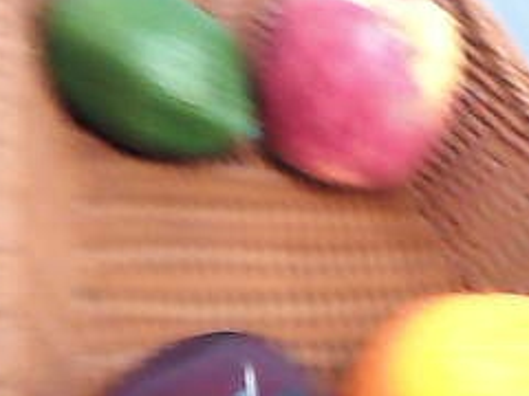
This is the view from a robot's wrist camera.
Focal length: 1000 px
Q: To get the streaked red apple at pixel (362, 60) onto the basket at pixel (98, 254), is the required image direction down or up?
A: Down.
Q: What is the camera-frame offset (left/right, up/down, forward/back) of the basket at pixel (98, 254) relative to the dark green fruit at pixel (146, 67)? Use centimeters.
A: Left 1.4 centimeters / down 6.3 centimeters / back 1.1 centimeters.
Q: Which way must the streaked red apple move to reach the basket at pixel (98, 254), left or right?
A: Left.
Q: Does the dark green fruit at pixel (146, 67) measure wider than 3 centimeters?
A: Yes.
